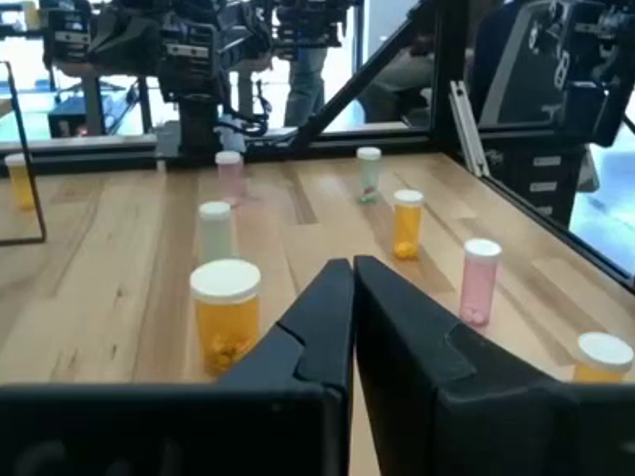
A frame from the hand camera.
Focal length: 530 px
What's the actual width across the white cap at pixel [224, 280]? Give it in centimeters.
4.2 centimeters.
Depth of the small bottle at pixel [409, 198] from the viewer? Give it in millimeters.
483 millimeters.
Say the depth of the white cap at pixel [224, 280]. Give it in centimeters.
33.2 centimeters.
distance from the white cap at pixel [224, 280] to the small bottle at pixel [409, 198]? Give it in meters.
0.217 meters.
